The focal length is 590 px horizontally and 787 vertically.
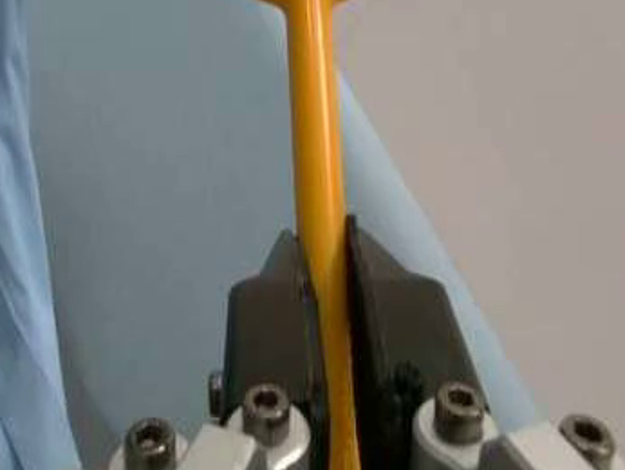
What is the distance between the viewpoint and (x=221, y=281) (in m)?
0.608

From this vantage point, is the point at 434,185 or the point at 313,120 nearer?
the point at 313,120

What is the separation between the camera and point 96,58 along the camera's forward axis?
64.3cm

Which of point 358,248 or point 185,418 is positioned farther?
point 185,418

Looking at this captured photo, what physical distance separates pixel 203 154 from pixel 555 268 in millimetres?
385

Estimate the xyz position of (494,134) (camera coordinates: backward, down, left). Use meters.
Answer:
(-0.654, -0.080, -0.195)

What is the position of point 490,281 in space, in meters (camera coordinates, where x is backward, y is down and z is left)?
(-0.653, 0.038, -0.192)

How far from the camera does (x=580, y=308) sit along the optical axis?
636 millimetres

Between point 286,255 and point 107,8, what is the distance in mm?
592

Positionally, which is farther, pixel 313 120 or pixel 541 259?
pixel 541 259

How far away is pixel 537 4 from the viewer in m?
0.648

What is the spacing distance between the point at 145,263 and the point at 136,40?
0.181 metres

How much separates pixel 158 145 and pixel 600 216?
18.52 inches

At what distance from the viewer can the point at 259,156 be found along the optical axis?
60.6cm

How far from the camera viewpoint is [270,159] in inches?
23.73

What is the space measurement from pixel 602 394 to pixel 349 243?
0.594 m

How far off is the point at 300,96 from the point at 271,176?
46.4 cm

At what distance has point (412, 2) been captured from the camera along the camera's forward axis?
66.9 centimetres

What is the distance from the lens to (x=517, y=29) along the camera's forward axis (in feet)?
2.137

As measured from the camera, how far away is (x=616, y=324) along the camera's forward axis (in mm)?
630

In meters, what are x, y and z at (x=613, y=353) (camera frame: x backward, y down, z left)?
(-0.630, 0.093, -0.313)
